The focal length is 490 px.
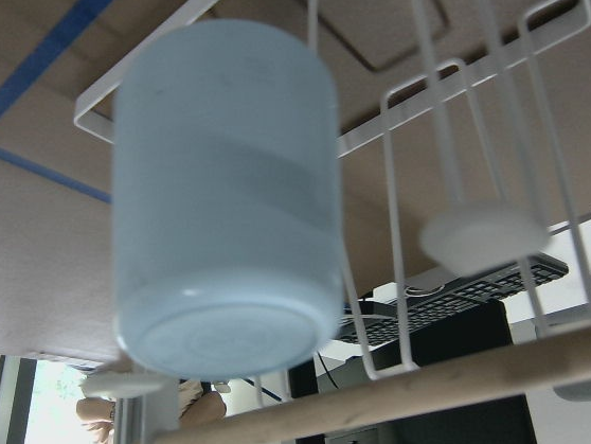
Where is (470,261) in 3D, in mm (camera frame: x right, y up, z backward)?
(35, -8, -98)

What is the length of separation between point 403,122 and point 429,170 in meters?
0.075

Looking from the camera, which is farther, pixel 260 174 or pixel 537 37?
pixel 537 37

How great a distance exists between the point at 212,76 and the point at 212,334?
6.4cm

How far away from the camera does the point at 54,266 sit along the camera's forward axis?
42.3 cm

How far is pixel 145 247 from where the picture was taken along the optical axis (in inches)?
4.36

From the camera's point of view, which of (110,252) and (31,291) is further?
(31,291)

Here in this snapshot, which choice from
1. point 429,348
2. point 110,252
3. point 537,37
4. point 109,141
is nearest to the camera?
point 537,37

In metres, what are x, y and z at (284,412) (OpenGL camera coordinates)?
(-0.004, -0.069, -0.176)

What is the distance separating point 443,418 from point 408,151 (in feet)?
1.130

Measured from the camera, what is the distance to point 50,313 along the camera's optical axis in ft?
1.686

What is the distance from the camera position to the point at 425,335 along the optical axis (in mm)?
589

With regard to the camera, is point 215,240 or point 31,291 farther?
point 31,291

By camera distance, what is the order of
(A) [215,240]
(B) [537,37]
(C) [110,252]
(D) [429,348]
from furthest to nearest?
(D) [429,348]
(C) [110,252]
(B) [537,37]
(A) [215,240]

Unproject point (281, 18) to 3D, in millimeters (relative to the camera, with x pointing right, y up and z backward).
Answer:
(-7, 94, -227)

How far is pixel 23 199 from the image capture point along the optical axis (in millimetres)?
332

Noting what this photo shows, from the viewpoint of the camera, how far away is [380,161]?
0.334m

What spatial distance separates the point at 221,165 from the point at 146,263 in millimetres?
28

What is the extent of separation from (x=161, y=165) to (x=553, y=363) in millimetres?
114

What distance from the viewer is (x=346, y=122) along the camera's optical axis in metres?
0.294

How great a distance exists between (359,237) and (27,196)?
260mm

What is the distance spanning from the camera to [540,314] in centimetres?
17.0

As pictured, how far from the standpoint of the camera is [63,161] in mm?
301
